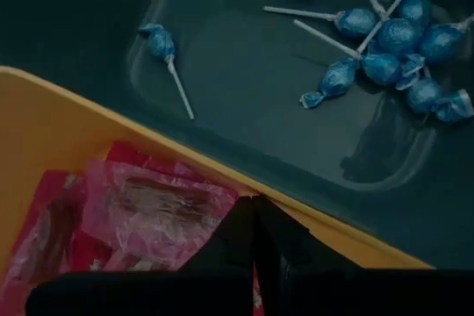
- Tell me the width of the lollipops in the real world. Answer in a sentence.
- The lollipops is roughly 2.7 centimetres across.
